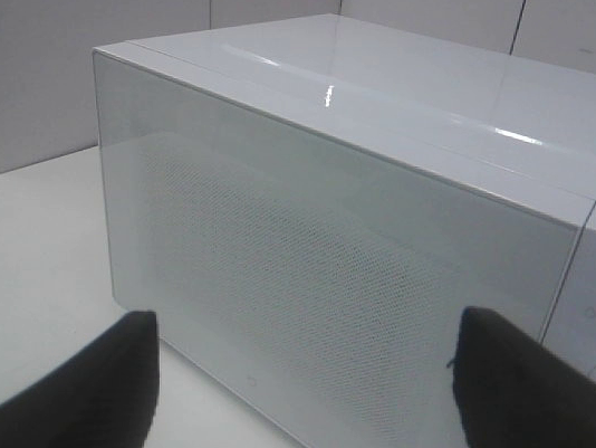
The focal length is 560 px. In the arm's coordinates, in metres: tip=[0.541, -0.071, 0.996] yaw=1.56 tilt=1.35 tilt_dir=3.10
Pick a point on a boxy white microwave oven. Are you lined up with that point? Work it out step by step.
Boxy white microwave oven: pixel (328, 183)
Going straight down, the gripper lands at: (297, 406)
Error right in the picture ≈ 0.023 m
Error up in the picture ≈ 0.173 m
Picture right, in the arm's axes = (cos(yaw), sin(yaw)) = (cos(1.56), sin(1.56)) = (0.011, 1.000)
Picture up, in the arm's axes = (-sin(yaw), cos(yaw)) = (-1.000, 0.011)
Move = error right × picture right + error up × picture up = 0.023 × (0.011, 1.000) + 0.173 × (-1.000, 0.011) = (-0.173, 0.025) m
Target = tip + move = (0.541, -0.071) + (-0.173, 0.025) = (0.368, -0.046) m
Length of the move = √((-0.173)² + 0.025²) = 0.175 m
Lined up (within 0.02 m)? 0.175 ≥ 0.02, so no
